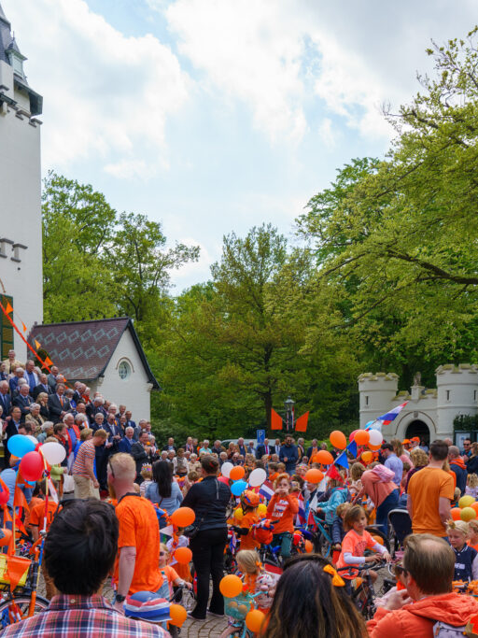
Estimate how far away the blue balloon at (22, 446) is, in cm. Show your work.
Edge pixels: (7, 443), (37, 443)
True size ≈ 27.4 cm
Size in the image = 37 - 7 = 30 px
Focal length ≈ 650 px
Depth = focal length · true size / size in the image = 650 · 27.4 / 30 = 593.7 cm
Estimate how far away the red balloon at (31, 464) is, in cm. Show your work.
Edge pixels: (31, 451), (31, 482)
True size ≈ 25.7 cm
Size in the image = 482 - 451 = 31 px
Depth = focal length · true size / size in the image = 650 · 25.7 / 31 = 538.9 cm
